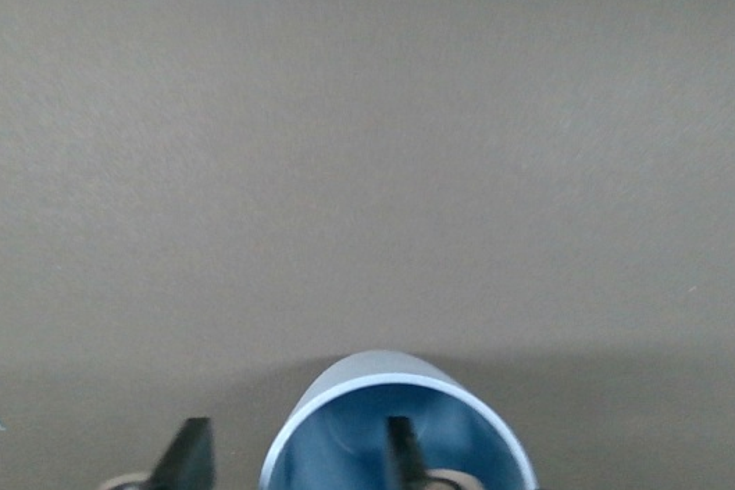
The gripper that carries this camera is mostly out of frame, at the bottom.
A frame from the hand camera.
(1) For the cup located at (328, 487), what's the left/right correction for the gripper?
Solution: 0.9 cm to the right
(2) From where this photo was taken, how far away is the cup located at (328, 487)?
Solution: roughly 19.7 cm
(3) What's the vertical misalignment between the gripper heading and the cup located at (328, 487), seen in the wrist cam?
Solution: 2.3 cm down
